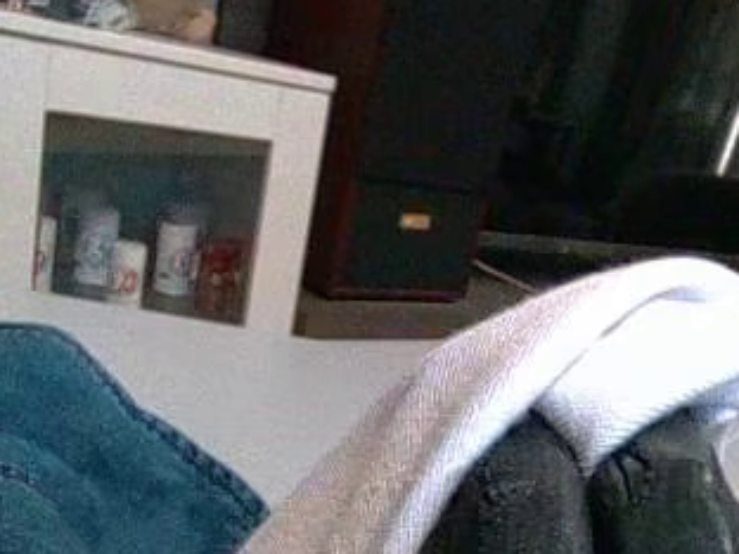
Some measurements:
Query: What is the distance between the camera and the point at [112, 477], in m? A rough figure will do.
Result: 0.39 m from the camera.
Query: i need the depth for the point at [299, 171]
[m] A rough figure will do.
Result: It's roughly 1.14 m from the lens.
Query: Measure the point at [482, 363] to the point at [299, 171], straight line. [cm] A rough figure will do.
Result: Around 107 cm, point to point.
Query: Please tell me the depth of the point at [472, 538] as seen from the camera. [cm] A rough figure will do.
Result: 7 cm or so.
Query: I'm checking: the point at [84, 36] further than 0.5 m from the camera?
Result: Yes.
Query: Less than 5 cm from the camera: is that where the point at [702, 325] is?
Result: No.
